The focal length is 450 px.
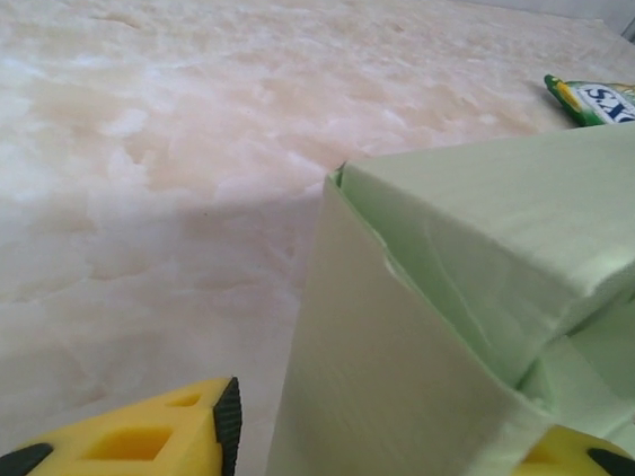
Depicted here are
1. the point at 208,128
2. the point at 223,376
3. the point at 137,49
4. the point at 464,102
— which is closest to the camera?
the point at 223,376

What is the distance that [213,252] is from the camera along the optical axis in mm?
178

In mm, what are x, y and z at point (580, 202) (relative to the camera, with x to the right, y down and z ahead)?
(37, -5, 62)

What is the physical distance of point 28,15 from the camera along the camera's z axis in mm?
254

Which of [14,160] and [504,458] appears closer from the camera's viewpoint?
[504,458]

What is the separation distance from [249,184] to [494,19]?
1.304 feet

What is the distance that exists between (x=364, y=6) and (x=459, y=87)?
0.425 ft

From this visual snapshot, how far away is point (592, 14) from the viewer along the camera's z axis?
0.563 metres

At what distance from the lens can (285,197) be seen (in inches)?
8.25

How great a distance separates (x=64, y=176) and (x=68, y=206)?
0.018 metres

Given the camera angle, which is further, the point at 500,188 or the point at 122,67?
the point at 122,67

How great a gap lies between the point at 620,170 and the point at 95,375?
14.6 centimetres

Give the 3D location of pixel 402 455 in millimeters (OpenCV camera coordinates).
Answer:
(12, 30, 61)

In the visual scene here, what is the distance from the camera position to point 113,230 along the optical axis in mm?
172

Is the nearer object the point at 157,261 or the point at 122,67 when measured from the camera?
the point at 157,261

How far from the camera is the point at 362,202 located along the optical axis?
64 mm

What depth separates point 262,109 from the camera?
25.1cm

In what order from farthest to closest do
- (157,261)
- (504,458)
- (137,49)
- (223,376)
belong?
(137,49)
(157,261)
(223,376)
(504,458)

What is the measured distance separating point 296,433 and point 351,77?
26.1cm

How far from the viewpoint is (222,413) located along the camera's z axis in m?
0.080

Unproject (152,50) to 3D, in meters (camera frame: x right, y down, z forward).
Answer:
(-0.098, -0.112, 0.263)

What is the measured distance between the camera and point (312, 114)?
0.261 m

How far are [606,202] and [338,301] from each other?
4.1 cm
